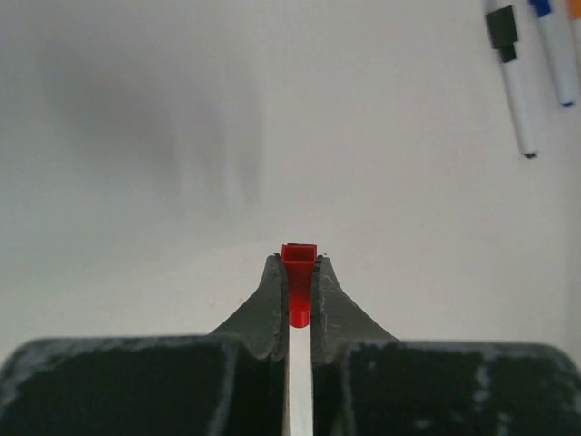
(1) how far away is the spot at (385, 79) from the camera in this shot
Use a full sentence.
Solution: Seen from the camera, the spot at (385, 79) lies at a depth of 218 mm.
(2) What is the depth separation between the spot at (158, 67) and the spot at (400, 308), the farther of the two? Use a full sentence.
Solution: Depth-wise, the spot at (400, 308) exceeds the spot at (158, 67) by 74 mm.
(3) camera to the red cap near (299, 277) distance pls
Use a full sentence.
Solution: The red cap near (299, 277) lies at roughly 123 mm from the camera.
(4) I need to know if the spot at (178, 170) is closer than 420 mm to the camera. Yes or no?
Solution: Yes
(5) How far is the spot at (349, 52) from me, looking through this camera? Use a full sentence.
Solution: The spot at (349, 52) appears at a camera distance of 206 mm.
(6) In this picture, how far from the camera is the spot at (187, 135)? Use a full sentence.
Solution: The spot at (187, 135) sits 174 mm from the camera.
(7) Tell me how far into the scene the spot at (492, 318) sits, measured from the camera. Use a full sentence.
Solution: From the viewpoint of this photo, the spot at (492, 318) is 282 mm away.
